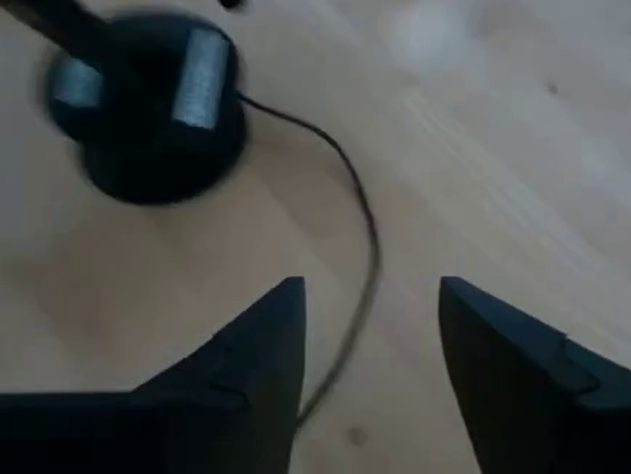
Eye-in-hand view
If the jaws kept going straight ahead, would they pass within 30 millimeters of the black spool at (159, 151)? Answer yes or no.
No
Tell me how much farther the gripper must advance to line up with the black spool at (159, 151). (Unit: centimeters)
Approximately 6.1 centimeters
